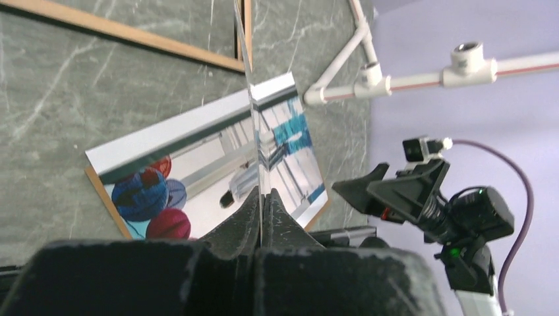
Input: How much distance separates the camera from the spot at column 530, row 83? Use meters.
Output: Approximately 0.668 m.
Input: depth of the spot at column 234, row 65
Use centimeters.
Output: Its depth is about 45.6 cm.
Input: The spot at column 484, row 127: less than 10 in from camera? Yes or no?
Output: No
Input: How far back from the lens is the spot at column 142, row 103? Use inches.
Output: Maybe 13.9 in.
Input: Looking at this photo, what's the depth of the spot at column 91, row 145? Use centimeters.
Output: I'd estimate 30.8 cm.
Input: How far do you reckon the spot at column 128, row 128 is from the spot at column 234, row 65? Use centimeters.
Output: approx 19.7 cm
